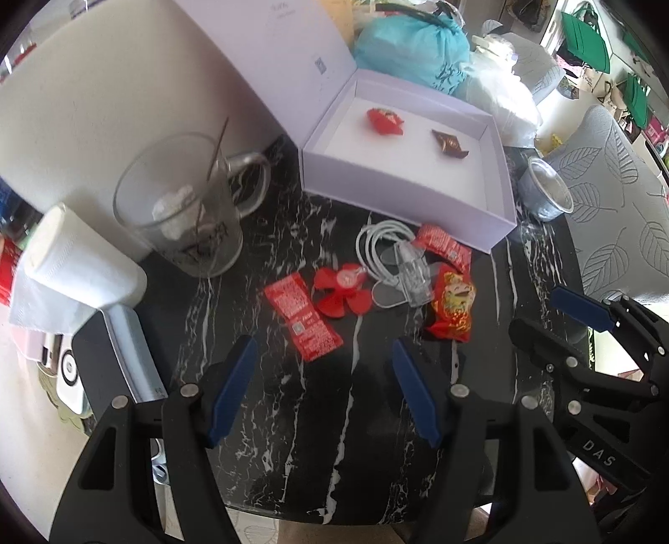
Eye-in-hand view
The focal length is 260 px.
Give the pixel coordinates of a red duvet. no red duvet in this image
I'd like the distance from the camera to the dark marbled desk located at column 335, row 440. 0.178 meters
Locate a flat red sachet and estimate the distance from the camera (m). column 303, row 322, 0.211 meters
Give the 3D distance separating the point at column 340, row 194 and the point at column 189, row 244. 0.156 meters
